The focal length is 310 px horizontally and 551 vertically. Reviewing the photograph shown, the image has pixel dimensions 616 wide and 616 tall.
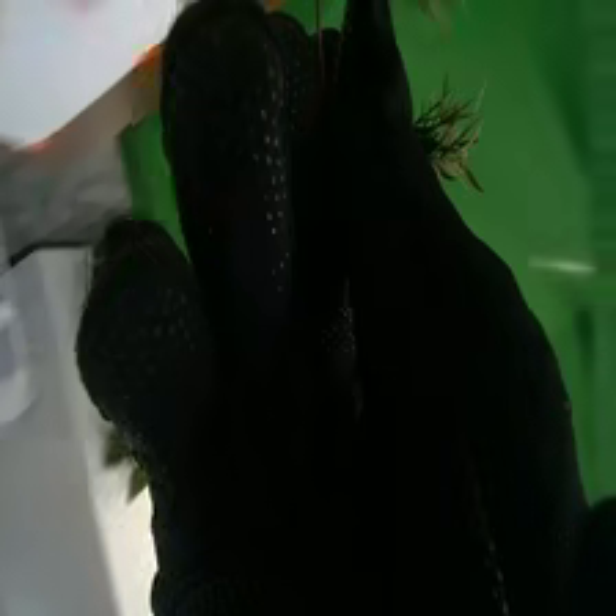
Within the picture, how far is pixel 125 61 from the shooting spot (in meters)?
0.332

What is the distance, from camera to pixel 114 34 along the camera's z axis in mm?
301

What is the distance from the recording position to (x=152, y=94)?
392 millimetres

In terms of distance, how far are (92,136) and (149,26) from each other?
0.485 feet

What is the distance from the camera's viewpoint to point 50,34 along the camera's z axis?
10.73 inches

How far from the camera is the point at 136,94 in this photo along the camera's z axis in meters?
0.377

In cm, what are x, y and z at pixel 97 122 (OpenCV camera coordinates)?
(-26.4, -12.8, 38.1)

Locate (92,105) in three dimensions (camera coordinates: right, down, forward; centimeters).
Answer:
(-25.3, -13.0, 35.6)

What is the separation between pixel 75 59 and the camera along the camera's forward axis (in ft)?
0.993

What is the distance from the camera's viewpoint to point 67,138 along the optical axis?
1.241 ft

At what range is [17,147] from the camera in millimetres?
354

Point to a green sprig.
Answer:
[452,136]
